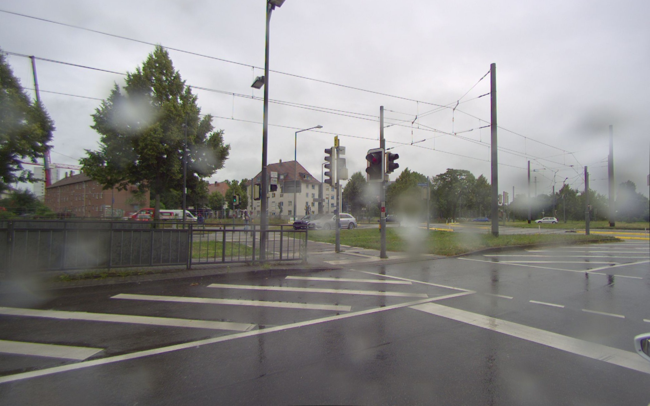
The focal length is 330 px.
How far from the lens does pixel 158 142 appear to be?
80.9ft

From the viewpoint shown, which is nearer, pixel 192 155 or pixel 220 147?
pixel 220 147

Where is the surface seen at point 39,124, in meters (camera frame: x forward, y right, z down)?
(24.37, -21.07, -5.69)

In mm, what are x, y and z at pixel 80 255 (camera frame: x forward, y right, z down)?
(6121, -4541, 888)

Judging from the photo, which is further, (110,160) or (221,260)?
(110,160)

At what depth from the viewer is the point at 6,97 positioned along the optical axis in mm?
21637

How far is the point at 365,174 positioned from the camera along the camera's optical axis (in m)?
10.1

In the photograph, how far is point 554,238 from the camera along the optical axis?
46.5 ft

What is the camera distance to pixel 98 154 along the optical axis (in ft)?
85.2

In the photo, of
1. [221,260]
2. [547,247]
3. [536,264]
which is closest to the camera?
[221,260]

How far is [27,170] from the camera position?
24.3 meters

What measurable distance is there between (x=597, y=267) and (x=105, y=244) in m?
11.1

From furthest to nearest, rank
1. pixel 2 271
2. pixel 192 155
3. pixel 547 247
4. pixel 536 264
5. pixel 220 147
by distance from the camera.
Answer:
pixel 192 155, pixel 220 147, pixel 547 247, pixel 536 264, pixel 2 271

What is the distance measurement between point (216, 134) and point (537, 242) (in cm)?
2574

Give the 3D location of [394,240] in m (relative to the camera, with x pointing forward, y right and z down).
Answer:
(15.19, 3.06, 1.51)

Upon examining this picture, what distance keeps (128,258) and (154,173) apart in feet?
78.5

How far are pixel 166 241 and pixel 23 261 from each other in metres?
2.24

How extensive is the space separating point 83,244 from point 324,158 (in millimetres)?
7889

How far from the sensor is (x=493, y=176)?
1670 cm

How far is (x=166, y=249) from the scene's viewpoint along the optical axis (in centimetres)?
686

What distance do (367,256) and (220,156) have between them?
2309 cm

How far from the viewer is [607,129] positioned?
29413 millimetres

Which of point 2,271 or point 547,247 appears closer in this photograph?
point 2,271
